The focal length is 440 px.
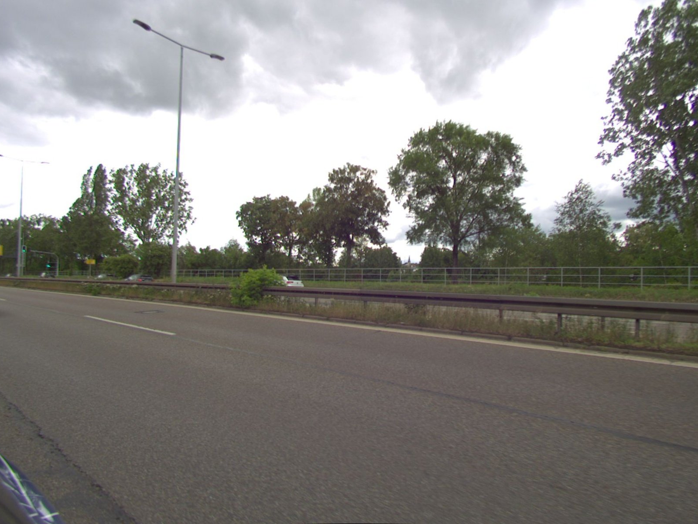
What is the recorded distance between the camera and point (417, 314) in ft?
34.4

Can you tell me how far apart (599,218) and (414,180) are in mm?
13898

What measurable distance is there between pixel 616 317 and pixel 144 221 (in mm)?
75500

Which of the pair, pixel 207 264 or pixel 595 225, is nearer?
pixel 595 225

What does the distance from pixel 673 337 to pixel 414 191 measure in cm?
3061

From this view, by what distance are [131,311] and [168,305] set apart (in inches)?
97.1

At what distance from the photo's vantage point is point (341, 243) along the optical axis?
44.4m

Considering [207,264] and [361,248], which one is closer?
[361,248]

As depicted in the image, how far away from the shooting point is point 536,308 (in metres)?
8.65

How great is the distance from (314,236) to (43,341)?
127 feet

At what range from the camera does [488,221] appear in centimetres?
3455

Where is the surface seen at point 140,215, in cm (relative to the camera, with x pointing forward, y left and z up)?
(6956, 3284, 713)

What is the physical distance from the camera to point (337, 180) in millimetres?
41819

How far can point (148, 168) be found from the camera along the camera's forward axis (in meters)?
70.9

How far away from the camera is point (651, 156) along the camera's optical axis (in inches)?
1100

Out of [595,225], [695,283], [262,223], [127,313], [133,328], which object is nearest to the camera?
[133,328]

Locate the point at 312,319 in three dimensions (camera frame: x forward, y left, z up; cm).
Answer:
(1191, 99, -152)

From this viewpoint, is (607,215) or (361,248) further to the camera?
(361,248)

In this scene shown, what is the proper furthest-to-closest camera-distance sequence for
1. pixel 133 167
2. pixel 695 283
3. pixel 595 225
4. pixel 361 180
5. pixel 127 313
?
pixel 133 167 > pixel 361 180 > pixel 595 225 > pixel 695 283 > pixel 127 313

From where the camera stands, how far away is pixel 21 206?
40242mm

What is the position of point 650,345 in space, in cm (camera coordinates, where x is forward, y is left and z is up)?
(697, -491, -132)

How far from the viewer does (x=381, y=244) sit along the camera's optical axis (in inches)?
1774

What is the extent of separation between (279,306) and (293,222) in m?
36.8
